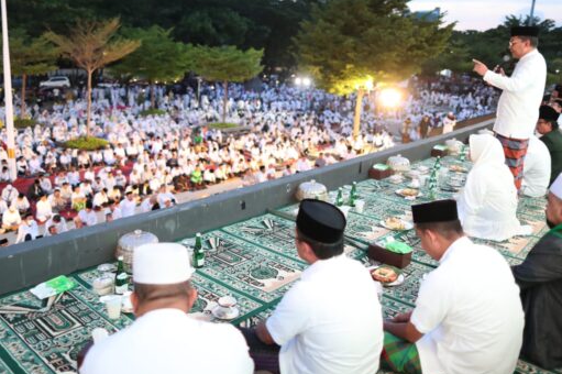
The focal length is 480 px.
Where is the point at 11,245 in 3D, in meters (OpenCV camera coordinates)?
(-2.17, 0.47, 3.76)

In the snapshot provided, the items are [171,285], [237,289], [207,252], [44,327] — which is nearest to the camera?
[171,285]

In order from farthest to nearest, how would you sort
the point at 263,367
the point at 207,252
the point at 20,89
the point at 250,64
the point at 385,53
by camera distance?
the point at 20,89 → the point at 250,64 → the point at 385,53 → the point at 207,252 → the point at 263,367

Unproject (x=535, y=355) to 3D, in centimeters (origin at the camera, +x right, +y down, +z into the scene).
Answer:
(157, 104, 307)

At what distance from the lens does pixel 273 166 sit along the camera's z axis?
14.9 meters

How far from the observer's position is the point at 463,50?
33.1 m

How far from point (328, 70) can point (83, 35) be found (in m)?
9.54

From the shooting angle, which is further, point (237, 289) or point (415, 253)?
point (415, 253)

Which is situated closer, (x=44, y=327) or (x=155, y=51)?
(x=44, y=327)

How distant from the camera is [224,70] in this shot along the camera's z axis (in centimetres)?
2229

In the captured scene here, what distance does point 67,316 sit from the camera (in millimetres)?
3427

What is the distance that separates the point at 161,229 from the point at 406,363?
2702mm

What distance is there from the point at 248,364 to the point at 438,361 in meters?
1.35

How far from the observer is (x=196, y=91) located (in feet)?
113

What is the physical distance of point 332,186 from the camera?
7.04 meters

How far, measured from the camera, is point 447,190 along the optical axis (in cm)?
703

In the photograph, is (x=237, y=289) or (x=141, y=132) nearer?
(x=237, y=289)

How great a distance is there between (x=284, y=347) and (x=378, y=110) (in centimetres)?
2896

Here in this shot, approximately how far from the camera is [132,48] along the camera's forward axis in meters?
19.5

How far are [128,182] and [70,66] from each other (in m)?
23.7

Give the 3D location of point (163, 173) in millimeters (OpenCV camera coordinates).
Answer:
(-3080, -360, 12355)

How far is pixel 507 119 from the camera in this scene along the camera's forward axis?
17.3 feet

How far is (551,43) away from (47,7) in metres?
32.3
